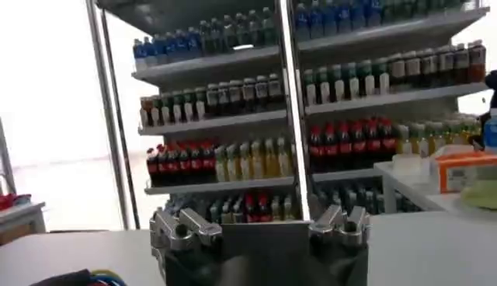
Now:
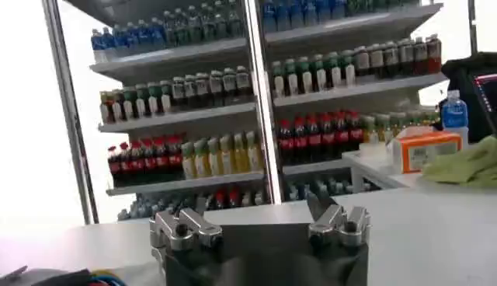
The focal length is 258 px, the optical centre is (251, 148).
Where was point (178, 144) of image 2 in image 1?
[212, 149]
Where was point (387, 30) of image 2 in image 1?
[425, 37]
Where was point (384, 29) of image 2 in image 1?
[421, 35]
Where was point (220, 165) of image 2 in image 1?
[251, 170]
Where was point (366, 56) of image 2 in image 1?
[402, 64]
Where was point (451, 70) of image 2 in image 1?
[495, 82]
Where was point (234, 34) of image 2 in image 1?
[267, 42]
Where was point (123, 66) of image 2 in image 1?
[161, 73]
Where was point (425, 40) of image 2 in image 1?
[467, 47]
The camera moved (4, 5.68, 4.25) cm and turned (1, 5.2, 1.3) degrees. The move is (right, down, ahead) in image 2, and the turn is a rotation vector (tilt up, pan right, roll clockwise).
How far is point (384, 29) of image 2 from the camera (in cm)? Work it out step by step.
Match in image 1: (421, 35)
Lens distortion: small
With the camera's turn undone = (421, 35) rotated by (-1, -5.2, -1.3) degrees = (386, 43)
Shift in y = 43 - 29 = 14 px
Pixels from centre = 43 - 148 = -105 px
Depth = (focal length × move down - pixels from centre × move ahead) / shift = (258 × 5.68 - (-105) × 4.25) / 14 = (1465.44 - (-446.25)) / 14 = 1911.69 / 14 = 136.5 cm
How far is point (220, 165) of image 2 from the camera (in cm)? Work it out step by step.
Match in image 1: (251, 170)
Lens distortion: small
With the camera's turn undone = (251, 170) rotated by (-1, -5.2, -1.3) degrees = (228, 175)
Shift in y = 175 - 165 = 10 px
Pixels from centre = 175 - 148 = 27 px
Depth = (focal length × move down - pixels from centre × move ahead) / shift = (258 × 5.68 - 27 × 4.25) / 10 = (1465.44 - 114.75) / 10 = 1350.69 / 10 = 135.1 cm
